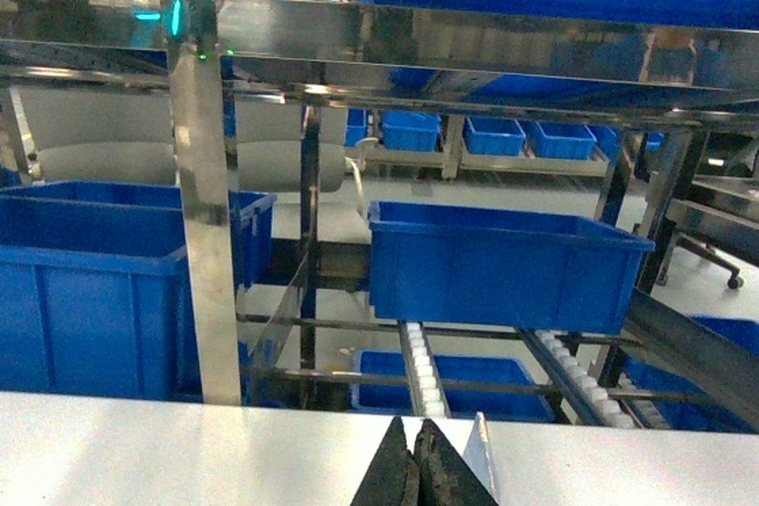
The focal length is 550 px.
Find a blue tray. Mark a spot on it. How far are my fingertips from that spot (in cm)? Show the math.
Where the fingertips would meet: at (408, 435), depth: about 10.1 cm
Blue tray: at (447, 263), depth: about 86.6 cm
Ahead = object depth - fingertip depth = 86.6 - 10.1 = 76.5 cm
Right of the fingertips: about 13.1 cm
Down from the fingertips: about -9.9 cm
Distance = sqrt(ahead^2 + right^2 + down^2) = sqrt(76.5^2 + 13.1^2 + (-9.9)^2) = 78.2 cm
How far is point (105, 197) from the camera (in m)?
1.141
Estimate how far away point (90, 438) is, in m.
0.473
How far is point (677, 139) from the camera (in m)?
0.989
